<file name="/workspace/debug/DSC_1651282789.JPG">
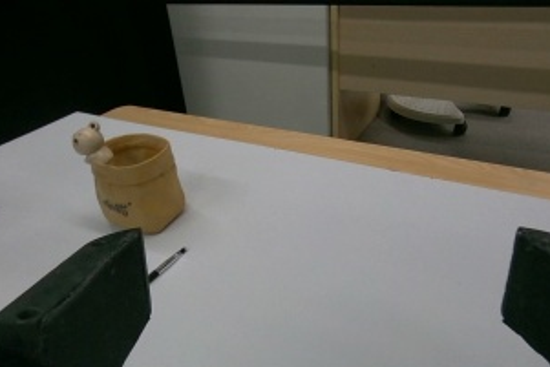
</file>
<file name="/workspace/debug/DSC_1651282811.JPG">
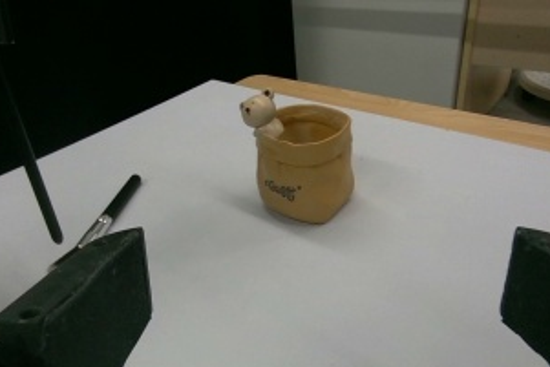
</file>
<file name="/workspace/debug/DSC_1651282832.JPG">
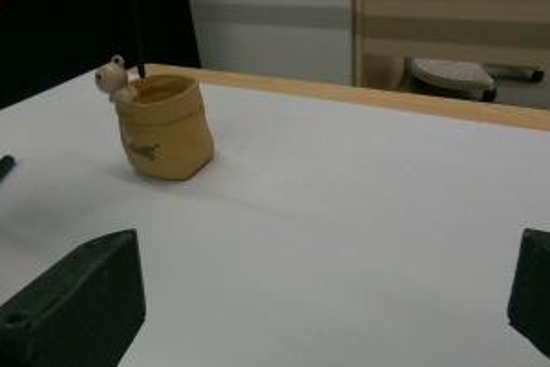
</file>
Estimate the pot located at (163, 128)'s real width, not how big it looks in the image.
In reality, the pot located at (163, 128) is 0.077 m wide.

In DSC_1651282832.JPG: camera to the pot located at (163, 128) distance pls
Along the camera's viewing axis, the pot located at (163, 128) is 0.336 m out.

